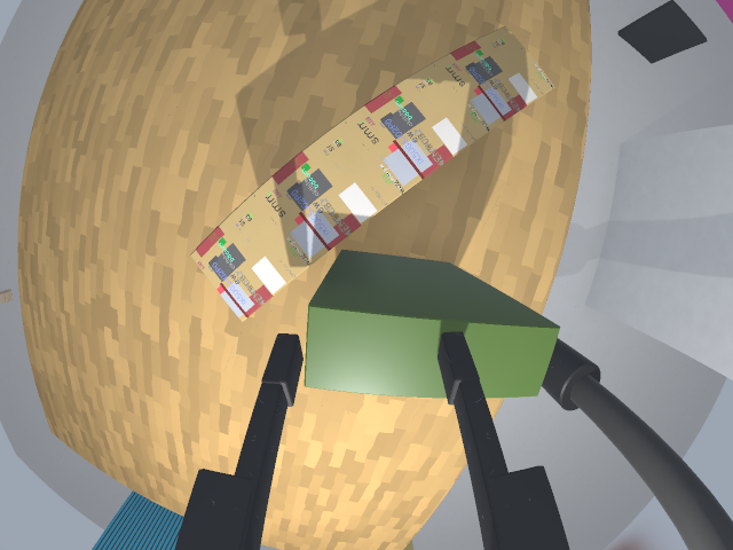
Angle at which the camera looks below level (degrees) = 79
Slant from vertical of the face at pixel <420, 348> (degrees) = 90
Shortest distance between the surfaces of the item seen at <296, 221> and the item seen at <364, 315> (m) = 0.012
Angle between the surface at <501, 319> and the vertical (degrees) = 2
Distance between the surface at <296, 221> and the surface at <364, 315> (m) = 0.067
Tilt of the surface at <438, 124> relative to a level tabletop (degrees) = 0
